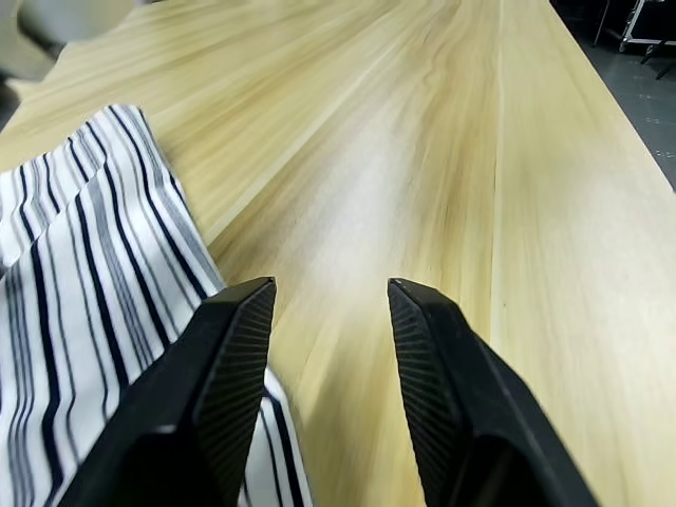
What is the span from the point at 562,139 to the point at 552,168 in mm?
44

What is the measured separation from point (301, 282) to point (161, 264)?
72 millimetres

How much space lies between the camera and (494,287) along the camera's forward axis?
0.15 m

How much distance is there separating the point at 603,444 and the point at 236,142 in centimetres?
28.7

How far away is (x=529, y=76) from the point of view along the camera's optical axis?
0.33 m

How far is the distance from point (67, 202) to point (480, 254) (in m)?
0.25

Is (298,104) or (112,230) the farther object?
(298,104)

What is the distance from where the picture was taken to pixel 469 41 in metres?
0.44

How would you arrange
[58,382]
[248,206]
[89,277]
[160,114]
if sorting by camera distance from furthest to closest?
[160,114]
[248,206]
[89,277]
[58,382]

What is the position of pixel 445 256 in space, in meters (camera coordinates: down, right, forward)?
(-0.008, 0.055, 0.165)

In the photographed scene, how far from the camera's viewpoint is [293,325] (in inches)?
5.51

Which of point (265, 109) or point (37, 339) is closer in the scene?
point (37, 339)

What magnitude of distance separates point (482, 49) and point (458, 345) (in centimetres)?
48.1

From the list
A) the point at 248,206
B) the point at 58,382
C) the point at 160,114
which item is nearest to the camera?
the point at 58,382

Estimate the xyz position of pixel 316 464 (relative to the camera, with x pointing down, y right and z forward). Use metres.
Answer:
(0.062, -0.007, 0.103)

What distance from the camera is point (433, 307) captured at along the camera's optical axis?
7.1cm

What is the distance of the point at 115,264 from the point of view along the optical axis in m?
0.16

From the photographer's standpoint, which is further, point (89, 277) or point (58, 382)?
point (89, 277)

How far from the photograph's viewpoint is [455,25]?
516 millimetres

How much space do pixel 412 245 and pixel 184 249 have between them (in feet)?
0.40

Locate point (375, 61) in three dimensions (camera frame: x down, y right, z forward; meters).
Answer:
(-0.261, 0.045, 0.401)

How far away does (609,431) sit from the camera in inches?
4.15

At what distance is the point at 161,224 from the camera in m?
0.18
